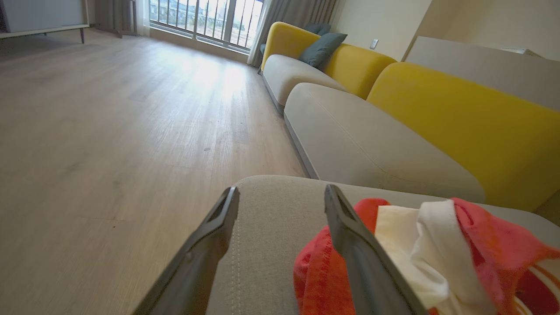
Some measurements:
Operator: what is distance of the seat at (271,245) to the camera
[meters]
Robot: 0.28 m.
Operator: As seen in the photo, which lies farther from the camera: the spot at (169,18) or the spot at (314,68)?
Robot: The spot at (169,18).
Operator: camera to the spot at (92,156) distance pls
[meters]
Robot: 0.82 m.
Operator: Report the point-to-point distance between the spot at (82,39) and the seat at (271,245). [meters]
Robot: 2.74 m.
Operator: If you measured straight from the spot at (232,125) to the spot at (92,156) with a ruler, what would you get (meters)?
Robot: 0.73 m.
